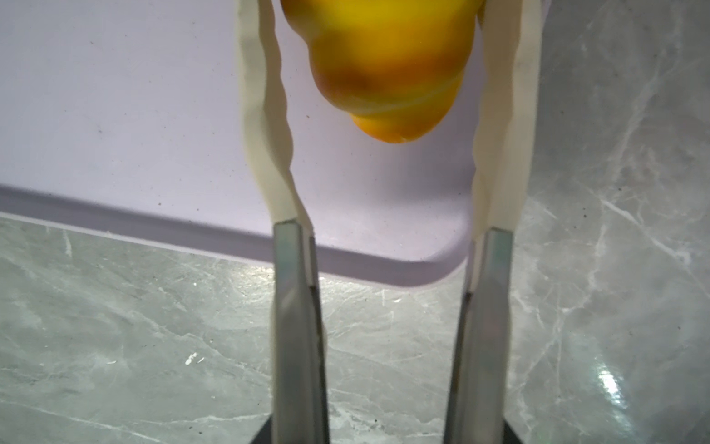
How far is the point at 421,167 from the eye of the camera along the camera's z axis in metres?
0.141

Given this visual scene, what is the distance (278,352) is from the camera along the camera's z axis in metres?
0.070

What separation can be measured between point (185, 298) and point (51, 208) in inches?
2.96

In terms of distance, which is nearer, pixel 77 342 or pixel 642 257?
pixel 642 257

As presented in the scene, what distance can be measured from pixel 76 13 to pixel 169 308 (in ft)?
0.458

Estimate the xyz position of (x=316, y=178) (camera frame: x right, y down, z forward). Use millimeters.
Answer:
(-17, -20, 149)

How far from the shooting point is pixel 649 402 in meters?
0.169

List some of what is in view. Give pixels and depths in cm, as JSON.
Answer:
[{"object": "ridged loaf", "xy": [381, 49], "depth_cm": 8.5}, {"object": "lilac tray", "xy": [92, 77], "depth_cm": 14.8}]

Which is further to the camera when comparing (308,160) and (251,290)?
(251,290)

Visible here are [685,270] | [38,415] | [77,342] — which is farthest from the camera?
[38,415]

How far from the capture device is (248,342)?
19.2 centimetres

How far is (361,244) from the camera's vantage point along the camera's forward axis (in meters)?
0.158

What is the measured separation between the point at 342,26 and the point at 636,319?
0.199 m

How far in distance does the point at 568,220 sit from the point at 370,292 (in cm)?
10.7

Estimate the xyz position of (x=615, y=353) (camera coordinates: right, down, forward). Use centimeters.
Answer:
(15.0, 7.1, 16.2)

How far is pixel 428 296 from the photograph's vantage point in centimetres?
16.6

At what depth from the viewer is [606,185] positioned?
0.134 m

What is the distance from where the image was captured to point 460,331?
6.8 cm
